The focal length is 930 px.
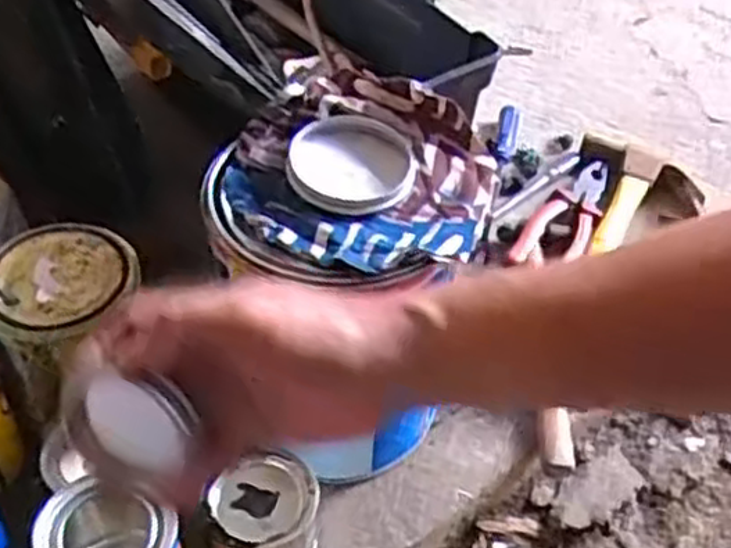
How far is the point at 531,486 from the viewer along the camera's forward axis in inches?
28.01

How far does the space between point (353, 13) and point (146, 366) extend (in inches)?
24.85

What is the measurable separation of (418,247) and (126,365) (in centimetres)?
20.4

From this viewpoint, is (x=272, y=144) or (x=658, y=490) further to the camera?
(x=658, y=490)

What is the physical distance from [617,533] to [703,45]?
647mm

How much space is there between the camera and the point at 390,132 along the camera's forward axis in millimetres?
604

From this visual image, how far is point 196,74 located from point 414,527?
34.1 cm

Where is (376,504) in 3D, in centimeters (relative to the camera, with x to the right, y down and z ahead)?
(0.8, 16.5, 66.7)

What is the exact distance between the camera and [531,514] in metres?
0.705

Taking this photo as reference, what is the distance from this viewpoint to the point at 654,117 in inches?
39.53

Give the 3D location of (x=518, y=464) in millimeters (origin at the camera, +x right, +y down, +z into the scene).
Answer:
(116, 144, 707)

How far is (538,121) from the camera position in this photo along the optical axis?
994mm

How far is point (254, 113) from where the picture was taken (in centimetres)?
62.1

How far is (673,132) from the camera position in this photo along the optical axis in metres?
0.983

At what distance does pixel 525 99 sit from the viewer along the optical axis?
1.017 meters

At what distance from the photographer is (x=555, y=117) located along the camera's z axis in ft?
3.278

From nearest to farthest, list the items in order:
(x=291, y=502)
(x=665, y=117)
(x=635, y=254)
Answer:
(x=635, y=254), (x=291, y=502), (x=665, y=117)

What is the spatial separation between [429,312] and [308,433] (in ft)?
0.294

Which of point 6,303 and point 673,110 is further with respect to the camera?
point 673,110

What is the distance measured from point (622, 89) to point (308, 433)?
725 mm

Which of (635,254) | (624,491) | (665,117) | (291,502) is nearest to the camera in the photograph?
(635,254)

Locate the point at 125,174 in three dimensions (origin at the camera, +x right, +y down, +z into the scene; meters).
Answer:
(-0.199, -0.083, 0.778)

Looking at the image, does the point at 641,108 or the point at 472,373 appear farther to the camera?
the point at 641,108
